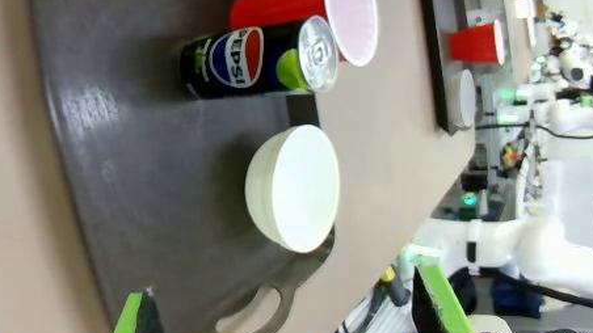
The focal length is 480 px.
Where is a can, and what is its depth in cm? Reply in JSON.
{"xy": [293, 57], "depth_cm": 29.6}
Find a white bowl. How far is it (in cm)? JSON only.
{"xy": [293, 184], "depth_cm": 39.8}
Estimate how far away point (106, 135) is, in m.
0.313
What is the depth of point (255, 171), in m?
0.394
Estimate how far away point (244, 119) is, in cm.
43.2
